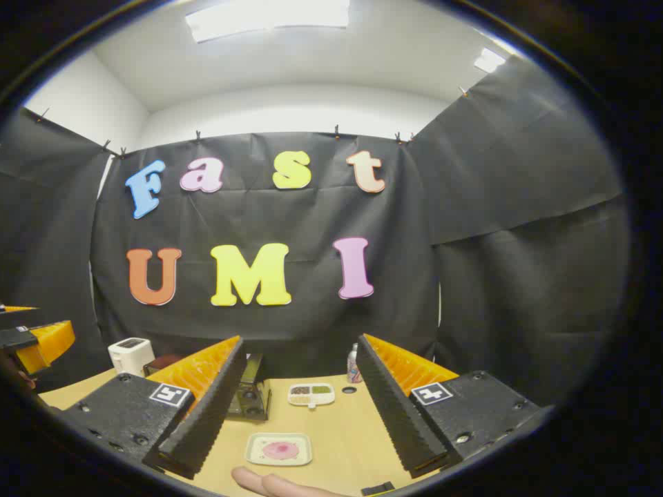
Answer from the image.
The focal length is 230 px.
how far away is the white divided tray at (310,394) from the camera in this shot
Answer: about 24.0 inches
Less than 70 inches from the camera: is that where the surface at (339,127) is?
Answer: yes
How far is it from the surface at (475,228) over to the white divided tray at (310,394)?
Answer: about 36.7 inches
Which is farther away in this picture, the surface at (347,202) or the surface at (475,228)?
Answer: the surface at (347,202)
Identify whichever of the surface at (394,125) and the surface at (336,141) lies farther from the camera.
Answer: the surface at (394,125)
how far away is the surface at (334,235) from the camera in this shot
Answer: about 37.7 inches
